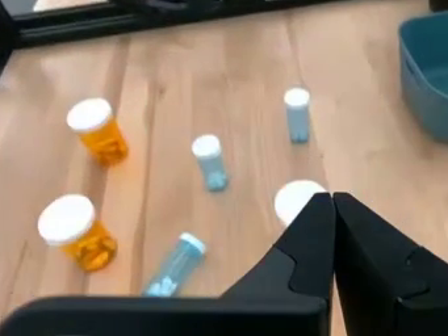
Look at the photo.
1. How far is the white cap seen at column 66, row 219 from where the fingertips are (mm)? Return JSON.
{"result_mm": 314}
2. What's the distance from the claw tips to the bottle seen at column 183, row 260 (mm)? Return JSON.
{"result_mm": 294}
